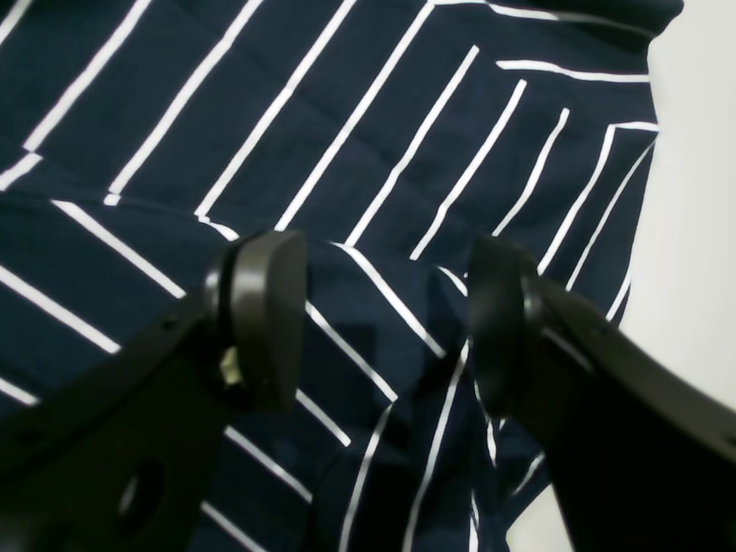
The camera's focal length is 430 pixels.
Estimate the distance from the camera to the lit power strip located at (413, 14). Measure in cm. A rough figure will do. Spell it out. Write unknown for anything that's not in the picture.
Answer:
unknown
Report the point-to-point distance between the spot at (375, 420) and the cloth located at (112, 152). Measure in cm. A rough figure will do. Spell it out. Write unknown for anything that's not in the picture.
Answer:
Fourteen centimetres.
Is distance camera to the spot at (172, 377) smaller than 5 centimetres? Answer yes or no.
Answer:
No.
